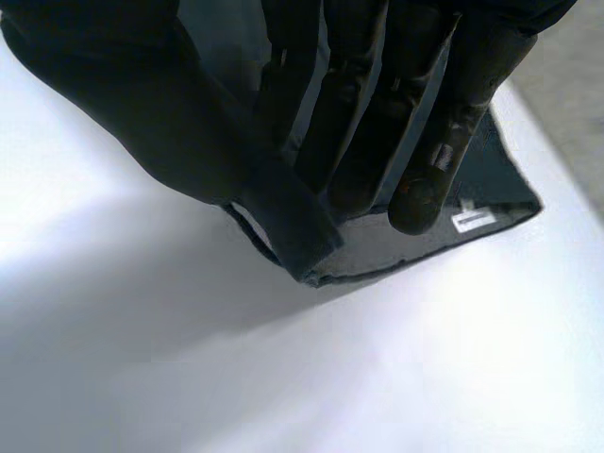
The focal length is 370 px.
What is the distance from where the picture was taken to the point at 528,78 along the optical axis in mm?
579

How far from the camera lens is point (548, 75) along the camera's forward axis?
560mm

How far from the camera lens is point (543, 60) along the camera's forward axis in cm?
56.1

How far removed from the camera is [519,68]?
585mm

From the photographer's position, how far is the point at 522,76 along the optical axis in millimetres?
584

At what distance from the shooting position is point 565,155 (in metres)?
0.566
